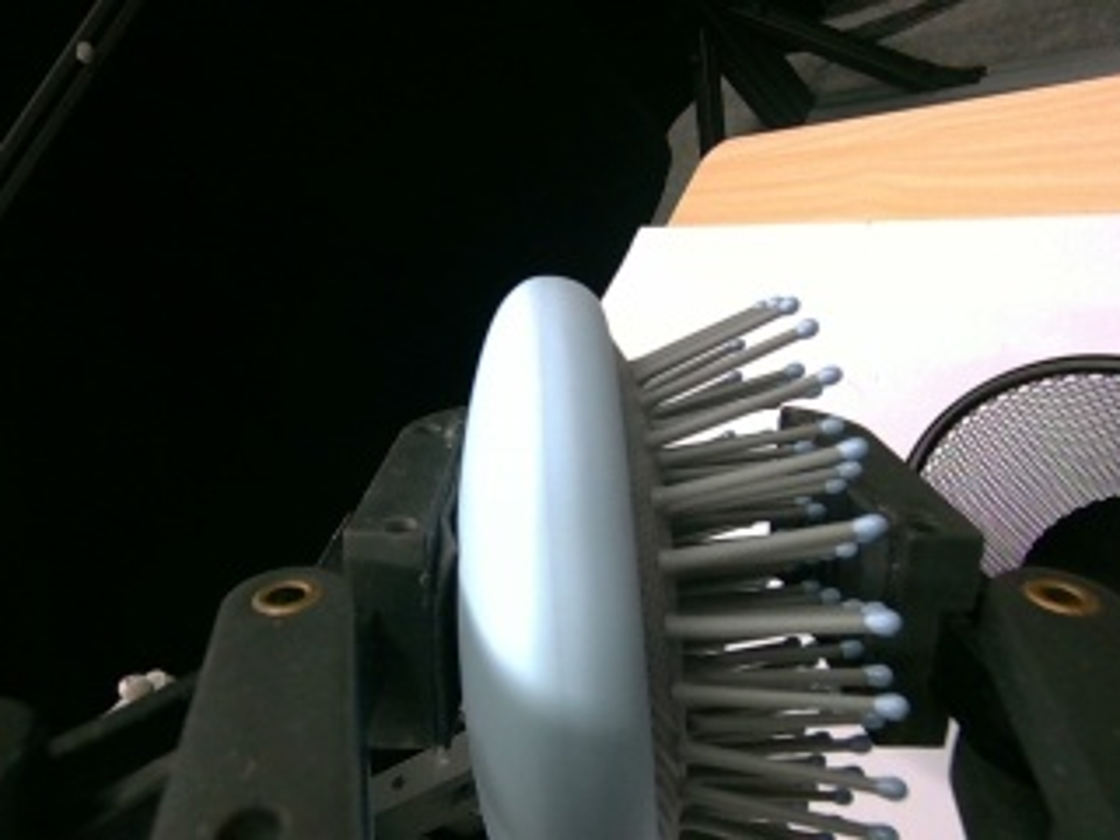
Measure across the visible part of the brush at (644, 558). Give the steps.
Real size ≈ 4.2 cm
Edges: (460, 558), (859, 558)
Apparent size = 859 - 460 = 399 px
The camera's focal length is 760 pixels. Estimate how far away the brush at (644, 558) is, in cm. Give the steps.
Distance from the camera = focal length × real size / apparent size = 760 × 4.2 / 399 = 8.0 cm
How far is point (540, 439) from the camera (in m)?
0.076
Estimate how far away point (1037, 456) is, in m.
0.242
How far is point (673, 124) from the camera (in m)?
1.594
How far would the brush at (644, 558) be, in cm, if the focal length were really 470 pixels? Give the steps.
Distance from the camera = focal length × real size / apparent size = 470 × 4.2 / 399 = 4.9 cm
